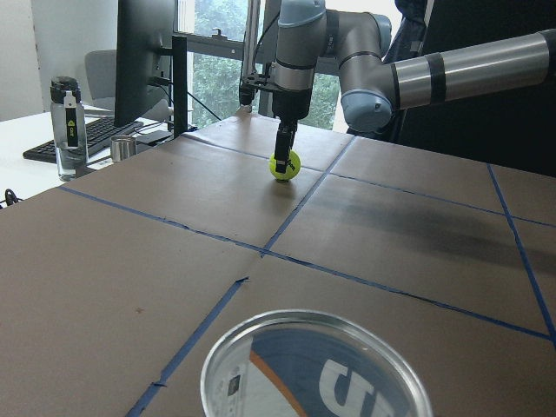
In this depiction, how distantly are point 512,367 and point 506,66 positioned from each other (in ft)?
1.35

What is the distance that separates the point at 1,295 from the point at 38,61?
178.2cm

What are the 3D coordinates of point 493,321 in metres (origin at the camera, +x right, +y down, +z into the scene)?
(0.279, 0.143, 0.524)

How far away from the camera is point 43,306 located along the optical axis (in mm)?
449

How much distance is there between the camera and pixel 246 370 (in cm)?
40.2

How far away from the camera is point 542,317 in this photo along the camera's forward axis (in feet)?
1.78

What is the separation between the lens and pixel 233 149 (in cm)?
102.4

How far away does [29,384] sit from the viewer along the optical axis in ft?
1.18

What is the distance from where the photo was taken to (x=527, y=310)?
55.3 centimetres

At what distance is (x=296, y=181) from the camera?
2.887 ft

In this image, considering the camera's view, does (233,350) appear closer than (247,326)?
Yes

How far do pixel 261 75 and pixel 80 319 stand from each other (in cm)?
52.5

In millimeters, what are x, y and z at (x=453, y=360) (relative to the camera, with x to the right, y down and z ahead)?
(196, 166, 450)

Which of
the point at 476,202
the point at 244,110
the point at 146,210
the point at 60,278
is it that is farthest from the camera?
the point at 244,110

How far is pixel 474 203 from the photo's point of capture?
89.4cm

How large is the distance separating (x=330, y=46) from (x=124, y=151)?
1.683 ft

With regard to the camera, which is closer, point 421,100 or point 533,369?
point 533,369

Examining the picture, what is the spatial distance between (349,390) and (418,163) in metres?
0.84

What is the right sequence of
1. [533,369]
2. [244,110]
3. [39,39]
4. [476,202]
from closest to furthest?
1. [533,369]
2. [476,202]
3. [244,110]
4. [39,39]

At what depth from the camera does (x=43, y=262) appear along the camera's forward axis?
51.7 centimetres

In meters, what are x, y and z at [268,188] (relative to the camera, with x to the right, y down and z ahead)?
(-0.021, -0.047, 0.826)

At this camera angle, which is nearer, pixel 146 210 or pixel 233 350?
pixel 233 350

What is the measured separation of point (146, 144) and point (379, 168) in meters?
0.66
